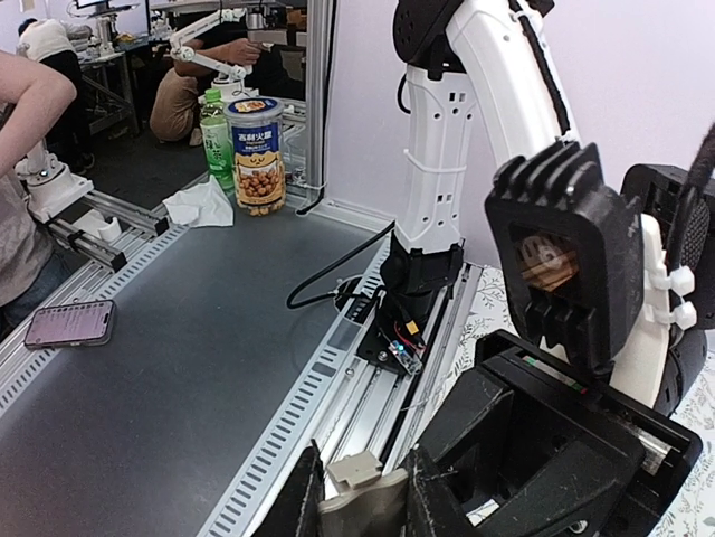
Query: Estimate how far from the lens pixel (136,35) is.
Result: I'd say 100.8 inches.
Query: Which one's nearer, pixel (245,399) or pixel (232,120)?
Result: Pretty sure it's pixel (245,399).
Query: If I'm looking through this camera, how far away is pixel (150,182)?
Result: About 86.3 inches.
